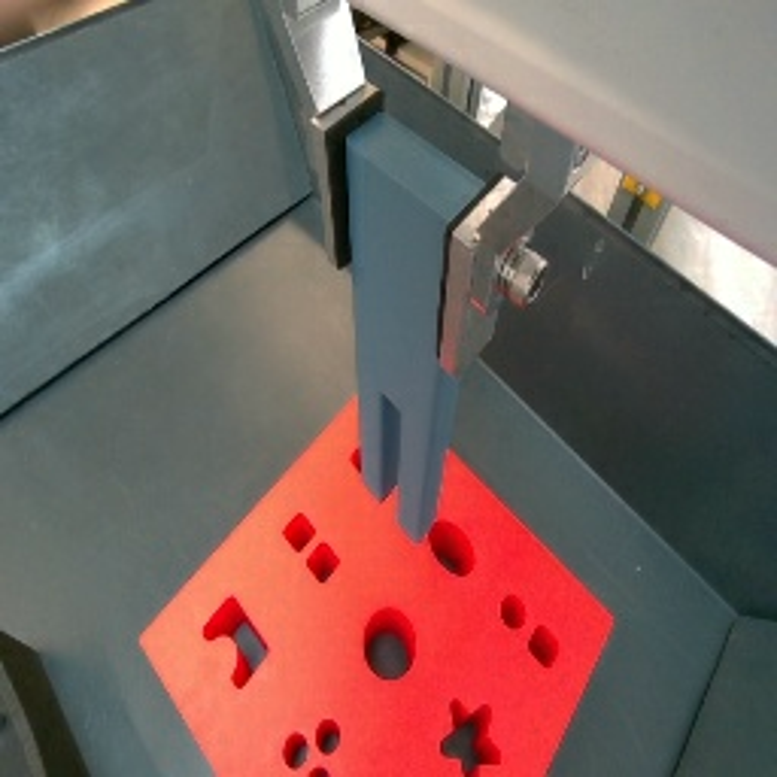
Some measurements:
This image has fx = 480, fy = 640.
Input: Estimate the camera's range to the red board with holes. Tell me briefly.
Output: That's 12.2 inches.
